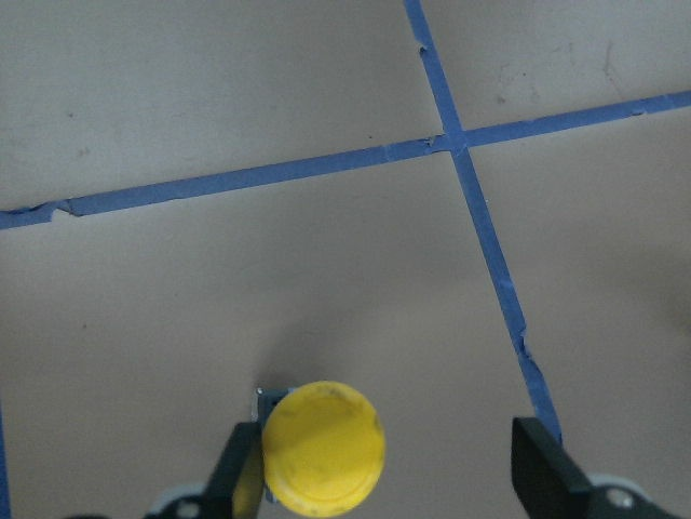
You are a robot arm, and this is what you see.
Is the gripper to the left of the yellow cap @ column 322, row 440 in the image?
No.

